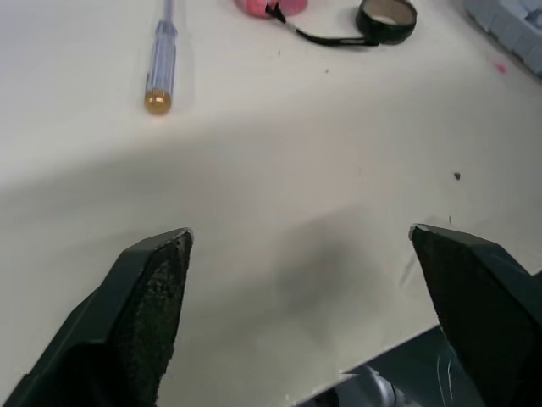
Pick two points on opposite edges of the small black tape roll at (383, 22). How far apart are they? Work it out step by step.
Physical size ≈ 3.8 cm
Endpoints: (356, 22), (416, 22)
Apparent size = 416 − 356 = 60 px
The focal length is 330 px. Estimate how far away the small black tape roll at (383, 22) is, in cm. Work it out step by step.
Depth = focal length × physical size / apparent size = 330 × 3.8 / 60 = 20.9 cm
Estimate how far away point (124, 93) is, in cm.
16.5
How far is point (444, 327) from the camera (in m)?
0.086
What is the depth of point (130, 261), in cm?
7.2
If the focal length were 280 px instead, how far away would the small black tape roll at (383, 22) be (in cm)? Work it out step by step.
Depth = focal length × physical size / apparent size = 280 × 3.8 / 60 = 17.7 cm
